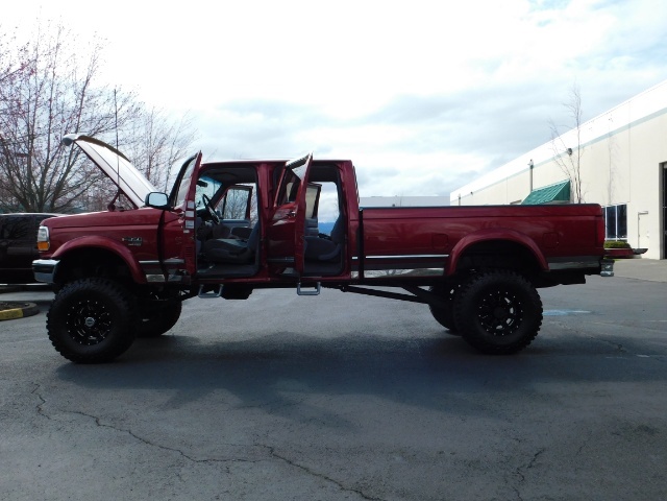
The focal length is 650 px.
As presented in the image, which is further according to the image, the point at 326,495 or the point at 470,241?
the point at 470,241

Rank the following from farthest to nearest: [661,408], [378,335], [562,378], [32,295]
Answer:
[32,295]
[378,335]
[562,378]
[661,408]

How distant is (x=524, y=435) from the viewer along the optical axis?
14.1 feet

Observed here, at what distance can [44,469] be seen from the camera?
3.83 meters

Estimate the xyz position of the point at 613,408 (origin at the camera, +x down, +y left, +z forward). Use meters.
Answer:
(1.19, -2.10, 4.89)

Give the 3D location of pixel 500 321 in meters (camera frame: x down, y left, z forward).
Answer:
(0.77, -1.81, 7.04)

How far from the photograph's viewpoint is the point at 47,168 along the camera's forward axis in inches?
699

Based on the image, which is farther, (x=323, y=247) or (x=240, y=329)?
(x=240, y=329)

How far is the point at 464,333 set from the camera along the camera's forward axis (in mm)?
6961

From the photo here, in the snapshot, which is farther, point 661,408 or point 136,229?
point 136,229

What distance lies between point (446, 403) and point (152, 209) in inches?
150

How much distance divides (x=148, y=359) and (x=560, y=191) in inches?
1355

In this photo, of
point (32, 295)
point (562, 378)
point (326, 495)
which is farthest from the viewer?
point (32, 295)

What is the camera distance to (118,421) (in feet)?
15.7

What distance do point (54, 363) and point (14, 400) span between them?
157 centimetres

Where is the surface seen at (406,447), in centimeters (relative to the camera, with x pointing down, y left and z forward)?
(124, -47, 412)

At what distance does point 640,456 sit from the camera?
12.7 feet

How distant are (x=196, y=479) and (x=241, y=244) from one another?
13.0 ft

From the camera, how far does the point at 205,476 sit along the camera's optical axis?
12.0 feet

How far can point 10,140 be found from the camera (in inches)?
616

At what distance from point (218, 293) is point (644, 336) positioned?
530cm

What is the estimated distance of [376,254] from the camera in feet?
22.9

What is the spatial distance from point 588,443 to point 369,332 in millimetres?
4842
